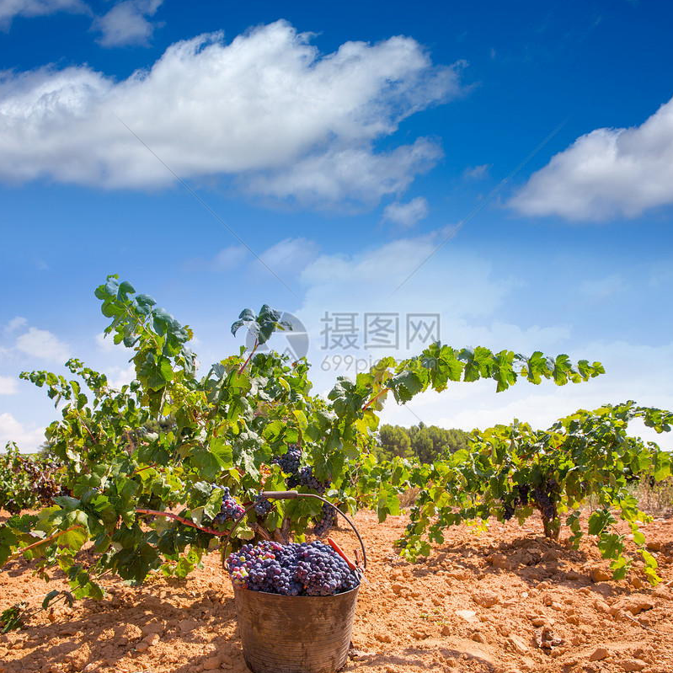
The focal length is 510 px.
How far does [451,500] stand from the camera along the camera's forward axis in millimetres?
5382

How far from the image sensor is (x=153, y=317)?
284cm

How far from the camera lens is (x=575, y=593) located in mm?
3939

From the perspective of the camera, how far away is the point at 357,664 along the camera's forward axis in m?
2.82

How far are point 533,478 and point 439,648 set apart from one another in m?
2.67

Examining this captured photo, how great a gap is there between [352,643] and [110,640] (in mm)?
1521

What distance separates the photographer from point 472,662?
111 inches

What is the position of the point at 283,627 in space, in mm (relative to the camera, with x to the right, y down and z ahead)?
(-265, 1462, 2554)

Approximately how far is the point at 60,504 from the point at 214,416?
0.95m

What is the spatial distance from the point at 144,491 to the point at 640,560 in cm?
453

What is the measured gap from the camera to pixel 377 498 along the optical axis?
437 cm

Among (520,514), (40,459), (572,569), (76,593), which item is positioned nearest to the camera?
(76,593)

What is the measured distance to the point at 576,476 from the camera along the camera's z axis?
4.91 meters

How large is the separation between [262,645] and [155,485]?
49.7 inches

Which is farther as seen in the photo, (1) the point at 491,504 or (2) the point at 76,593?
(1) the point at 491,504

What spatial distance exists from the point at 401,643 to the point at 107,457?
3709mm

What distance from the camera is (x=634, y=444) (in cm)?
475

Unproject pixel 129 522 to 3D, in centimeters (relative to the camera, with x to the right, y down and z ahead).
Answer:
(-125, 113, 310)

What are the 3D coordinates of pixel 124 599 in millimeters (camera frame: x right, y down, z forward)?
(-1620, 2013, 3918)

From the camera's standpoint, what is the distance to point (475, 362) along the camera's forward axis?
3241mm

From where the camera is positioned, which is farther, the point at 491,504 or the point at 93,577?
the point at 491,504

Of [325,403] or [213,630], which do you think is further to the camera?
[325,403]

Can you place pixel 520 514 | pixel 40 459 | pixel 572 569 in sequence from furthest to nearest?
pixel 40 459
pixel 520 514
pixel 572 569
